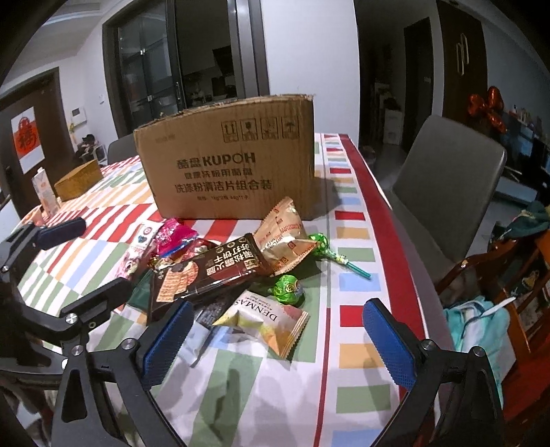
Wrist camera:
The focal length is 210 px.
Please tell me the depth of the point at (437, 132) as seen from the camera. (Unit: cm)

The point at (437, 132) has a depth from the camera of 47.5 cm.

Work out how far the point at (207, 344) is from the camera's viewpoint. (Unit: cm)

The point at (207, 344) lies at roughly 15.5 cm from the camera.

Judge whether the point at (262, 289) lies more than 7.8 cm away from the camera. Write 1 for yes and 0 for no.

1

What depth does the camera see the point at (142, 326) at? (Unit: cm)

Looking through the camera, the point at (142, 326) is about 16.5 cm away.

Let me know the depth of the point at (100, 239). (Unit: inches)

The range from the camera to the point at (100, 239) is 11.4 in.

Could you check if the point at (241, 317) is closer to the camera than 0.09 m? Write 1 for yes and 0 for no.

0

